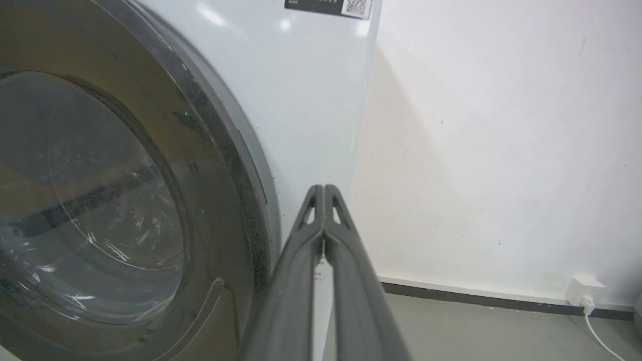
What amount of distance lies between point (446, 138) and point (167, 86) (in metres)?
0.69

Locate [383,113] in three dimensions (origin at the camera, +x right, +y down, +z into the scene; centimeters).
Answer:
(17.3, -18.1, 66.5)

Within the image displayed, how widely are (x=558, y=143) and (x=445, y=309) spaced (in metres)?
0.62

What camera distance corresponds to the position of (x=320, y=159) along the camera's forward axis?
0.20 m

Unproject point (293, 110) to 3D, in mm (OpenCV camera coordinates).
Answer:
(-21, -55, 195)

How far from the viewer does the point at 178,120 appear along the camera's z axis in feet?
0.56

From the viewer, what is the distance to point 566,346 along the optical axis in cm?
71.8

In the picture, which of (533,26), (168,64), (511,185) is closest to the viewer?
(168,64)

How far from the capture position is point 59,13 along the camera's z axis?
15.9 cm

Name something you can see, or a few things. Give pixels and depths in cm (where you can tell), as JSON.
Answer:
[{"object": "door", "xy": [100, 200]}, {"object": "white wall", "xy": [502, 151], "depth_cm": 67.8}]

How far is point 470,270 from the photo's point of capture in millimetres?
807

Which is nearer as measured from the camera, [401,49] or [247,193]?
[247,193]

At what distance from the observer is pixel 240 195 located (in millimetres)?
179

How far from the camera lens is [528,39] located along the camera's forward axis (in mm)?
576

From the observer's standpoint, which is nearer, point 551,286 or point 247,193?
point 247,193

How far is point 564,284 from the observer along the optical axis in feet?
2.65

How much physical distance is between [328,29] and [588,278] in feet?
3.92

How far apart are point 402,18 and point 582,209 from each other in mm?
792
